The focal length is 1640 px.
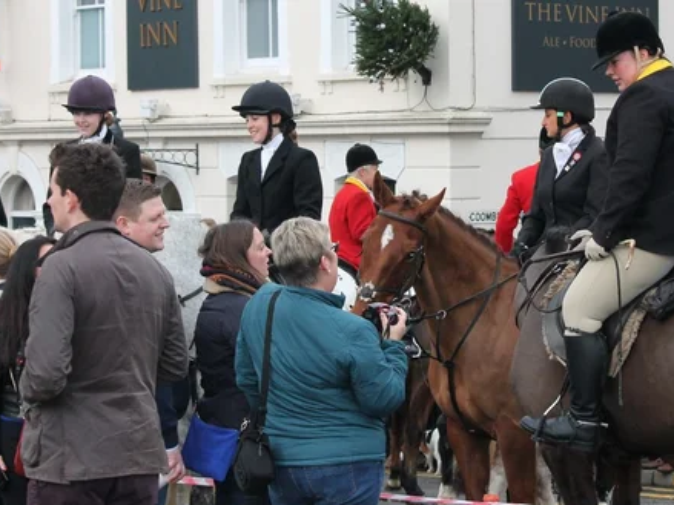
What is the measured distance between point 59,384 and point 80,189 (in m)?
0.75

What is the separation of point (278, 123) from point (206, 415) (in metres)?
2.91

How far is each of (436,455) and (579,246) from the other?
5.35 meters

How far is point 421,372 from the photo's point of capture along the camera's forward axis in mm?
12170

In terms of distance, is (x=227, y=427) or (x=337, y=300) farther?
(x=227, y=427)

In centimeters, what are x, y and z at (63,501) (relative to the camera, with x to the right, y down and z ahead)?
(-100, 91, 597)

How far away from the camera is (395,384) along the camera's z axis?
6534mm

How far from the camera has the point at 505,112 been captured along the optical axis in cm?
2124

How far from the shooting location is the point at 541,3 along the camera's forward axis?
21.4m

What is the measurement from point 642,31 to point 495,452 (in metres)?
3.97

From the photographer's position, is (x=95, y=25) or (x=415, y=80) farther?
(x=95, y=25)

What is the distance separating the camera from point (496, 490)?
1078 cm

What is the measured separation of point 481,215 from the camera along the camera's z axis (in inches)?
830

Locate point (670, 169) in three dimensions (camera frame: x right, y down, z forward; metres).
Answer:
(1.63, -0.41, 8.03)

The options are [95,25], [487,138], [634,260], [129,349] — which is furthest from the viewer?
[95,25]

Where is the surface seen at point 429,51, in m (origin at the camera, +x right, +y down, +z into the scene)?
(1.16, -2.53, 20.59)

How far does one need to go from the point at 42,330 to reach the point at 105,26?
20.1 meters

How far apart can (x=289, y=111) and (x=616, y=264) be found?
318 centimetres

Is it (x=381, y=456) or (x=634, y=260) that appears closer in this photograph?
(x=381, y=456)

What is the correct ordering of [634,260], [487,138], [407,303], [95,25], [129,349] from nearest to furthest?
[129,349]
[634,260]
[407,303]
[487,138]
[95,25]

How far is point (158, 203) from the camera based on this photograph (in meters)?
7.98

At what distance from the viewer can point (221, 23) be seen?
2355cm

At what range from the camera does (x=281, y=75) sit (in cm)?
2280
